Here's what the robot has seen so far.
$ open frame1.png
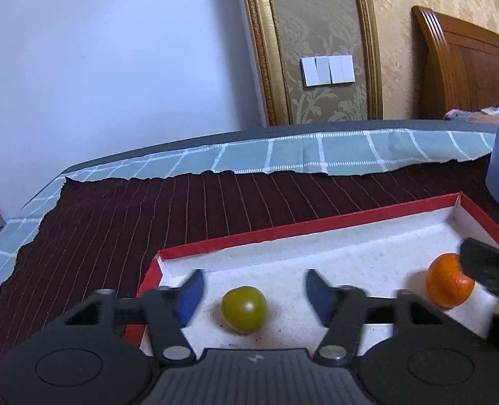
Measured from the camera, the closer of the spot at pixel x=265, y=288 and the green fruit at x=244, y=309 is the green fruit at x=244, y=309.
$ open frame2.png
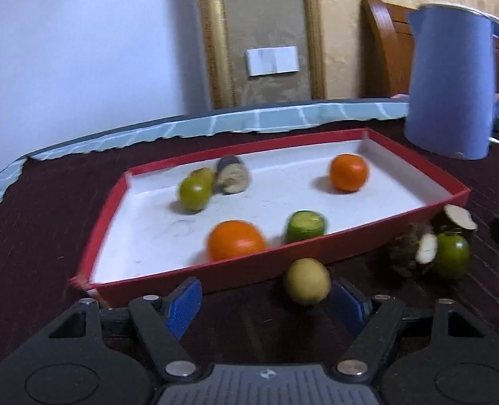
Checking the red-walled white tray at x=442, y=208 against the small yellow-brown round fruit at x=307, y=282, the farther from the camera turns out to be the red-walled white tray.
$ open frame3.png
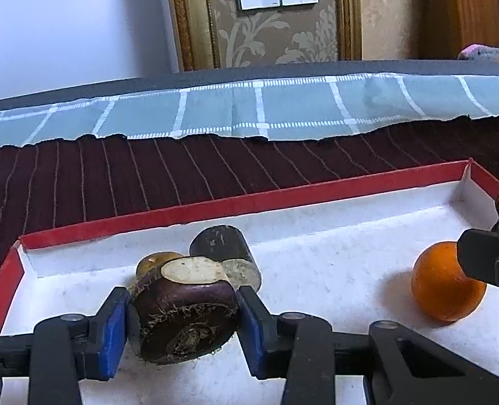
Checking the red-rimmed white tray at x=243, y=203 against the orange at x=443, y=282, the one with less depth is the orange.
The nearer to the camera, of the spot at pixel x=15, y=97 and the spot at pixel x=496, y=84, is the spot at pixel x=496, y=84.
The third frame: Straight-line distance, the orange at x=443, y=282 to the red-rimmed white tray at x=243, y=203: 12 cm.
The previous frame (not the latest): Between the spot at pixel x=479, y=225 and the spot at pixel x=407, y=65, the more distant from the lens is the spot at pixel x=407, y=65.
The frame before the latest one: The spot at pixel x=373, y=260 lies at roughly 20 cm from the camera.
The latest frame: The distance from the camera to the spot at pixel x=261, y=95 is 48 cm.
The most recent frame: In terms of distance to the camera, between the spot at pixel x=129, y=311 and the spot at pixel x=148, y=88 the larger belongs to the spot at pixel x=148, y=88.
